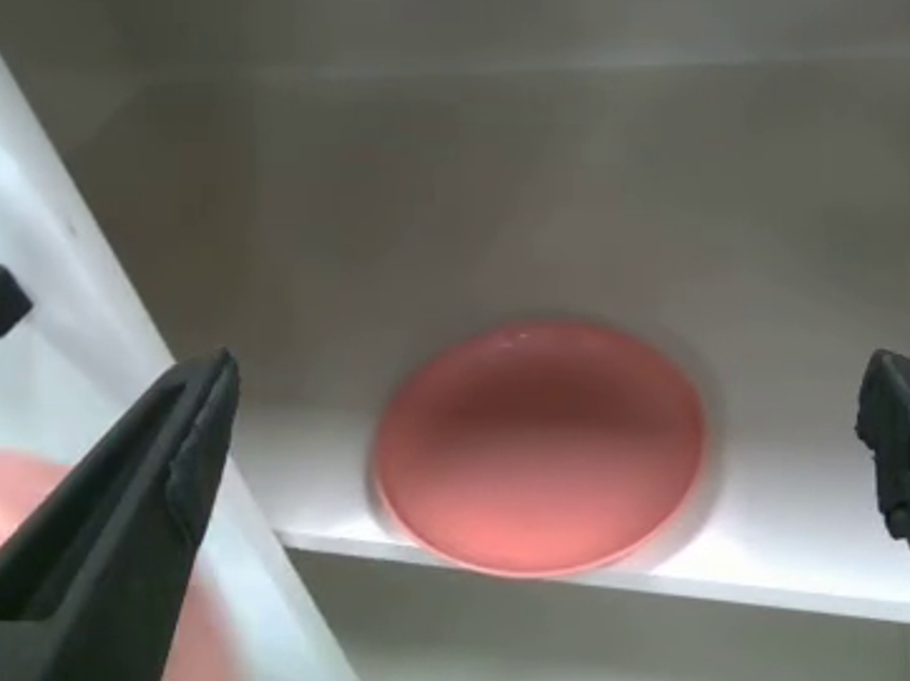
width across the pink bowl @ 541,433: 0.168 m
the pink bowl @ 541,433 depth from viewpoint: 0.430 m
